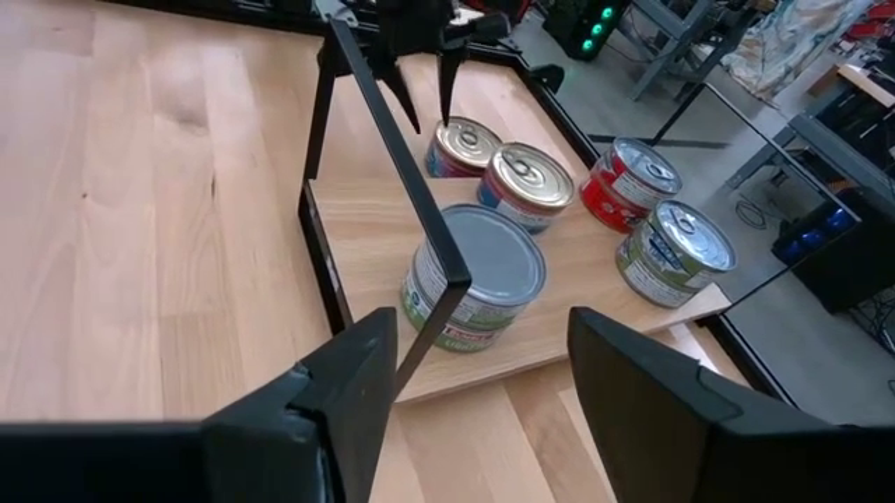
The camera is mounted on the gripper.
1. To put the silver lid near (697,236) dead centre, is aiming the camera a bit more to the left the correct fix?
No
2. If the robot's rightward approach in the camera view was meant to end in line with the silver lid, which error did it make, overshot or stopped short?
Stopped short
